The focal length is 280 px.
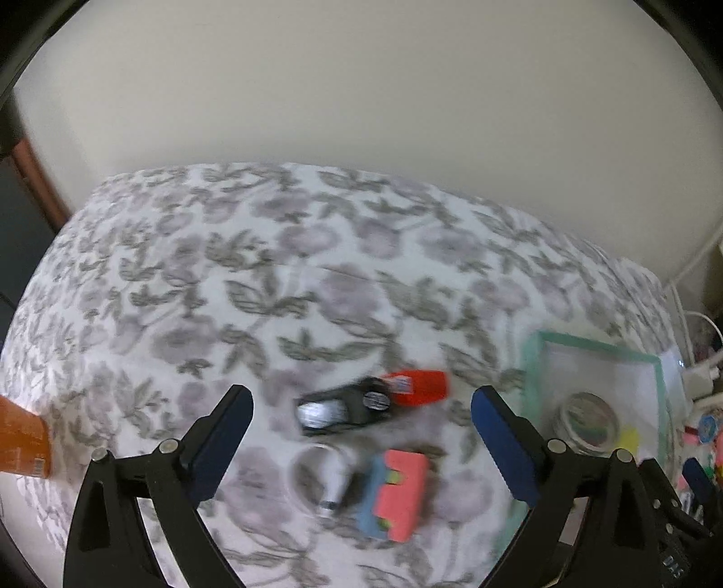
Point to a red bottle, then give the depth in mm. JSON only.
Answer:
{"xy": [420, 387], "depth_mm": 198}

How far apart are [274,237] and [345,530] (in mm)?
290

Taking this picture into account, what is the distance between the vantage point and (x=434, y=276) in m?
0.267

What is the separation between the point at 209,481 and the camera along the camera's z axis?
0.214 feet

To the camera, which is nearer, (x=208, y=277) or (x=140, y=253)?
(x=208, y=277)

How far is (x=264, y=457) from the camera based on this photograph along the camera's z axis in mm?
186

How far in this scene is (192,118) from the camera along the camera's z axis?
322 mm

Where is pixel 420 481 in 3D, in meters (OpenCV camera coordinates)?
(0.042, 0.120, 0.166)

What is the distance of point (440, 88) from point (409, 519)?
1.385ft

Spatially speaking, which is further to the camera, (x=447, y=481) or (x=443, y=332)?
(x=443, y=332)

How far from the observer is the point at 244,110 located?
30.9 cm

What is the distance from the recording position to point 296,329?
239mm

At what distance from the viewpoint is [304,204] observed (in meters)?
0.317

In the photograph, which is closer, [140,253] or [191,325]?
[191,325]

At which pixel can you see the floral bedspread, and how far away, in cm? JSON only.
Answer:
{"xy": [271, 272], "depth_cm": 26.6}

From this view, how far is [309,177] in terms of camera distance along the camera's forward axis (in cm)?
34.5

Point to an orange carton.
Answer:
(23,443)

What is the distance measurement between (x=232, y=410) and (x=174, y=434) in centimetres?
17.0

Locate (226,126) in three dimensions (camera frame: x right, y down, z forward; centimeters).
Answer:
(-21.4, -29.4, 33.4)

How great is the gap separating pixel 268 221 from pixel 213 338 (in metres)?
0.151
